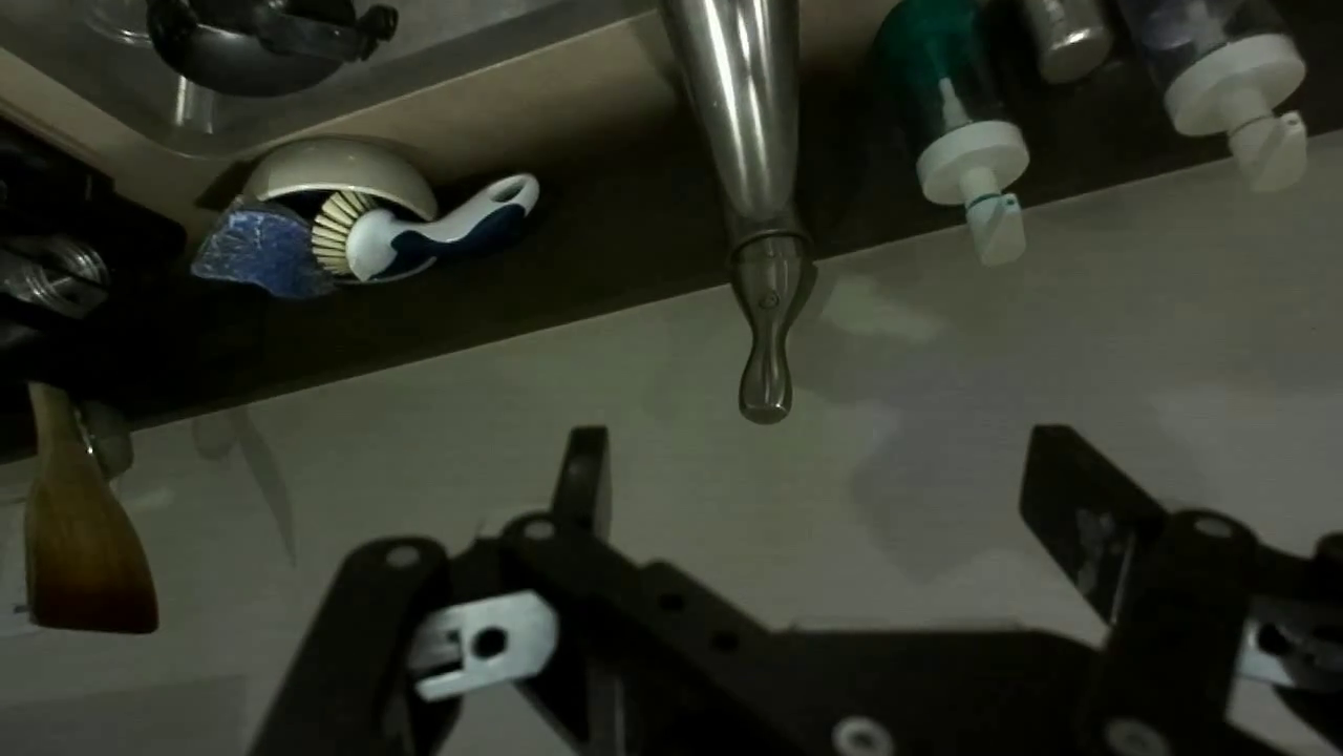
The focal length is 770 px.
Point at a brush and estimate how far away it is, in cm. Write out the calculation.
Position in the image: (375, 248)
Edges: (312, 240), (523, 221)
Apparent span = sqrt((523 - 312)**2 + (240 - 221)**2) = 212 px
Real span ~ 14.0 cm
Depth = focal length * real span / apparent span = 770 * 14.0 / 212 = 50.8 cm
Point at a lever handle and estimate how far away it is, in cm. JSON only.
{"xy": [771, 266], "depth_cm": 41.6}
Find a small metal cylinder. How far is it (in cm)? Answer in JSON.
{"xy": [1074, 50], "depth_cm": 42.9}
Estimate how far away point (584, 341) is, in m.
0.57
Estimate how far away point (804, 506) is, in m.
0.50
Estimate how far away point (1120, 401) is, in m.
0.46
